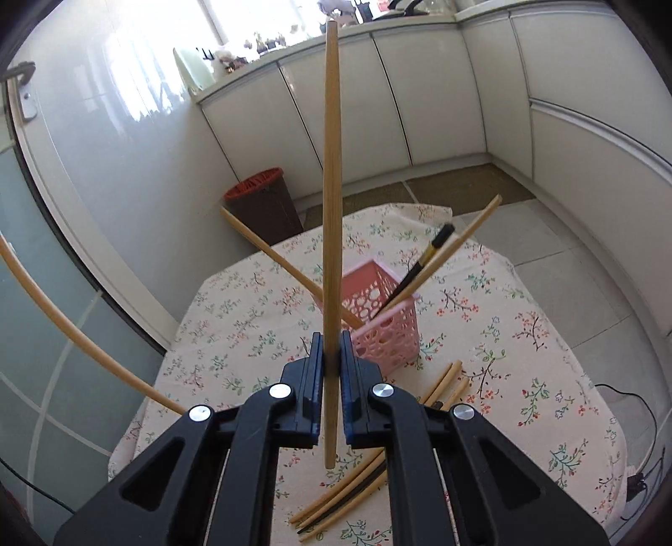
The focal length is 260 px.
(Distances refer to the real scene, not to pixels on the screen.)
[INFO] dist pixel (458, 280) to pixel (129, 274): 57.2 centimeters
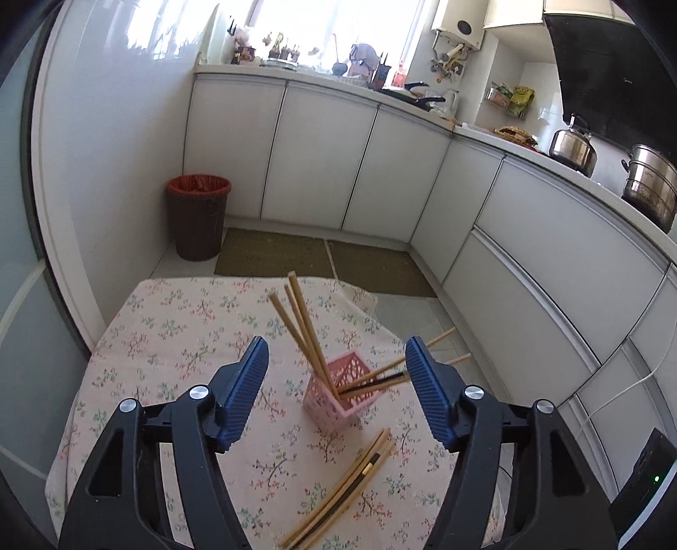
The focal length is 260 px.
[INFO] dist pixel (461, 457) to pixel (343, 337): 43.6 centimeters
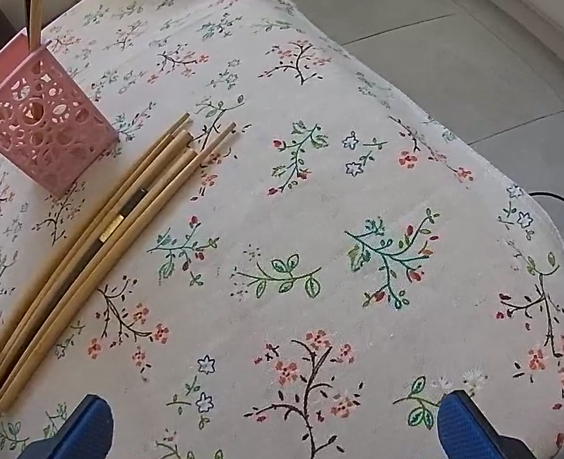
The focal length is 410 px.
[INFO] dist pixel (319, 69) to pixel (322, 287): 15.2 centimeters
